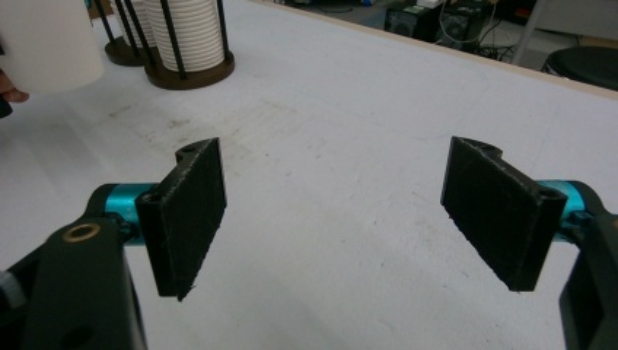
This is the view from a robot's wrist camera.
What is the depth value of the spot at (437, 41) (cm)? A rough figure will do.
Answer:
That's 162 cm.
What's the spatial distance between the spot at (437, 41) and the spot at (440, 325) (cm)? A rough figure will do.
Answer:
Roughly 174 cm.
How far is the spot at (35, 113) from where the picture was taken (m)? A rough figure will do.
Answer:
I'd say 0.33 m.
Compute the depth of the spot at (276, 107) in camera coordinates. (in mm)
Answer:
About 332 mm.
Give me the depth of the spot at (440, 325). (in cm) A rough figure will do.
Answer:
The depth is 17 cm.
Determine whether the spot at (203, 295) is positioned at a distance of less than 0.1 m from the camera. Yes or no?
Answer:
no
